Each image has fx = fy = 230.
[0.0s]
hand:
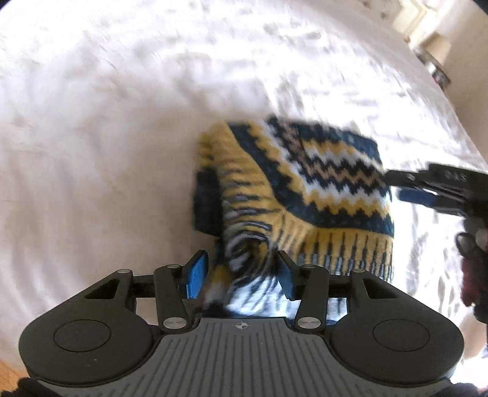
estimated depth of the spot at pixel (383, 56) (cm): 60.2
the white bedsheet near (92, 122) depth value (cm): 19.8
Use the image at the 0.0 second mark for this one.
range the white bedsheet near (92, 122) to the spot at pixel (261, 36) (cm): 36.7
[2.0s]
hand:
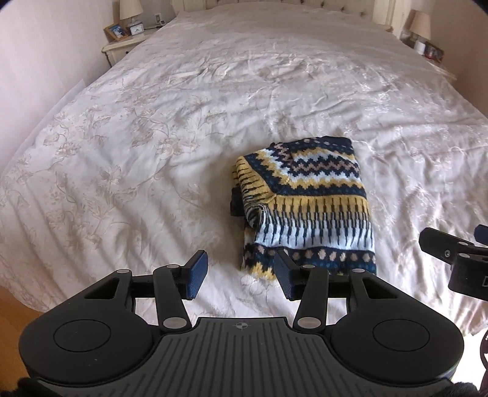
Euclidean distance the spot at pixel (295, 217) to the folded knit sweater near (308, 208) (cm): 2.5
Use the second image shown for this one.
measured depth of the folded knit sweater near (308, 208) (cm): 29.6
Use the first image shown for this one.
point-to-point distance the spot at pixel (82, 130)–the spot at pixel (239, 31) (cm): 34.9
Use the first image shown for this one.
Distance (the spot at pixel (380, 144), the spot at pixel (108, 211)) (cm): 40.1
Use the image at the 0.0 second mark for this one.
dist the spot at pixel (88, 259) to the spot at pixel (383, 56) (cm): 101.5
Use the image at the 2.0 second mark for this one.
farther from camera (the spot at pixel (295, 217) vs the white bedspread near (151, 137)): white bedspread near (151, 137)
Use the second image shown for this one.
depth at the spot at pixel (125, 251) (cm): 31.2
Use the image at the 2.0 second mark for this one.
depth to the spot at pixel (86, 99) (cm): 53.9
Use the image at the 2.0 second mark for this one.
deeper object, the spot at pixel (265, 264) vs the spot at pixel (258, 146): spot at pixel (258, 146)
